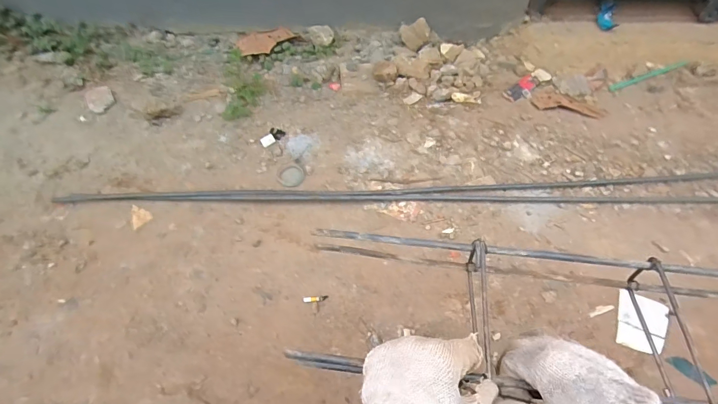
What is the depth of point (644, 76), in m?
0.987
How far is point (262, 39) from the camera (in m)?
1.076
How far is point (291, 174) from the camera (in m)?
0.862
